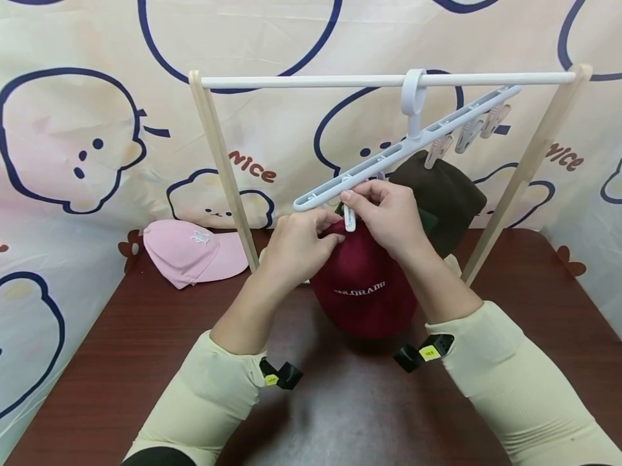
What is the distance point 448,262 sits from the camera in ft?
2.205

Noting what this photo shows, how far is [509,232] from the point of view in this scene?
0.778 meters

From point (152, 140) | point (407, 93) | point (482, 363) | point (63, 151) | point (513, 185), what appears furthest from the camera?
point (152, 140)

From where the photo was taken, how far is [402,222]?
0.342 m

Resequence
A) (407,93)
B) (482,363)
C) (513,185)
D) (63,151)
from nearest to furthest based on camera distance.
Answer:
(482,363) → (407,93) → (513,185) → (63,151)

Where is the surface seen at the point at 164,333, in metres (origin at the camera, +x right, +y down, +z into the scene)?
(-0.275, 0.210, 0.584)

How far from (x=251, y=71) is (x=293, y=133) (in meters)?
0.123

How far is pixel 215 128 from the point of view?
1.322 feet

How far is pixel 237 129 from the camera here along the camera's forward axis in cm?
55.3

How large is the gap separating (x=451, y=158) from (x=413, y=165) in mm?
157

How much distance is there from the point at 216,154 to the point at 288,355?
15.45 inches

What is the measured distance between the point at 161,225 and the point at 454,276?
1.885 ft

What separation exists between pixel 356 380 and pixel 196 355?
0.297 metres

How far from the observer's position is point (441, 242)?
0.525 metres

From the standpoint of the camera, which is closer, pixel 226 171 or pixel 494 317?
pixel 494 317

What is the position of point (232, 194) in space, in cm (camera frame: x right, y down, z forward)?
(-12.1, -6.5, 47.8)

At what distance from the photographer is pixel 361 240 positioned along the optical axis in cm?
40.7

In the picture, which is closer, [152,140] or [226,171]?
[226,171]

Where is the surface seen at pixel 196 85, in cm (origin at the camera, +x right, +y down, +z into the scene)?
(-13.2, -18.9, 36.0)

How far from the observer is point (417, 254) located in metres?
0.333

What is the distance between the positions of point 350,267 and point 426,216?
179mm

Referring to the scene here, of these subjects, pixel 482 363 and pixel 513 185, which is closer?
pixel 482 363

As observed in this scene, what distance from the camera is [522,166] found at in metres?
0.416
